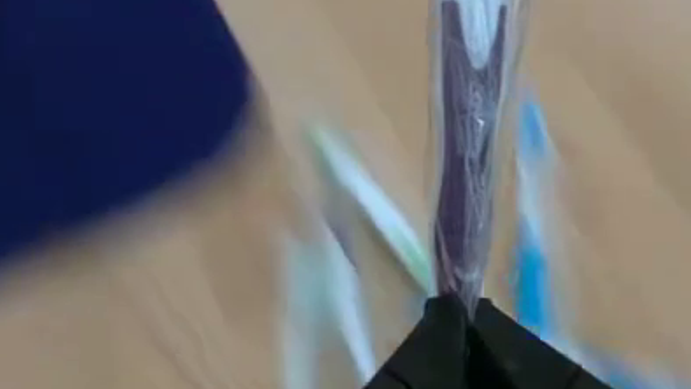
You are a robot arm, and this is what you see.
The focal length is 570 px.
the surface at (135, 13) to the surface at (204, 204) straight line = 10 centimeters
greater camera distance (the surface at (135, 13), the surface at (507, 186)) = the surface at (135, 13)
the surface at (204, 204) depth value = 23 centimeters
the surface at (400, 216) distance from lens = 22 centimeters
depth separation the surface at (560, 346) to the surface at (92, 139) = 4 centimeters
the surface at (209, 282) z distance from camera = 21 centimeters
